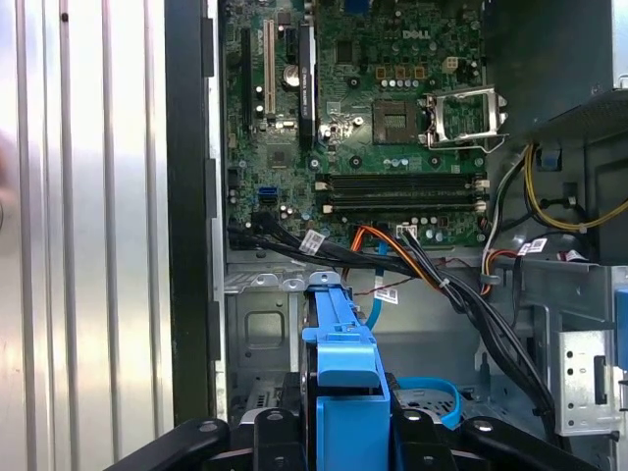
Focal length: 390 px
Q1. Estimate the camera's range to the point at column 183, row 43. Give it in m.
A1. ~0.201 metres

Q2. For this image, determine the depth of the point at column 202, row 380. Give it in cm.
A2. ~20.1 centimetres

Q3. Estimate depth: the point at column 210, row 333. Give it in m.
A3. ~0.206 metres

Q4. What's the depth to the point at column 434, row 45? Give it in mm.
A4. ~361 millimetres

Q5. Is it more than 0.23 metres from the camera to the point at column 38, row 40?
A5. Yes

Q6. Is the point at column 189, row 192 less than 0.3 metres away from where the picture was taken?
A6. Yes

